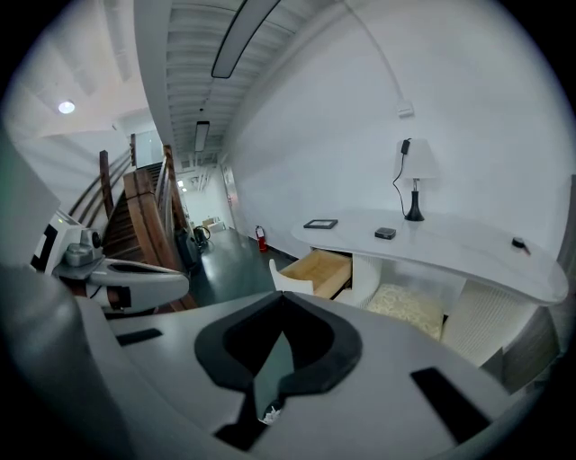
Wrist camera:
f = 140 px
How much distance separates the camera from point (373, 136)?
0.67 metres.
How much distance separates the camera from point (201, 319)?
0.05 metres.
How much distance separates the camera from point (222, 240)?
3.45 metres.
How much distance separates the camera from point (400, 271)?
0.76 metres.
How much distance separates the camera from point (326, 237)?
0.56 metres.
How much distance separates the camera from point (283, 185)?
1.55 metres.
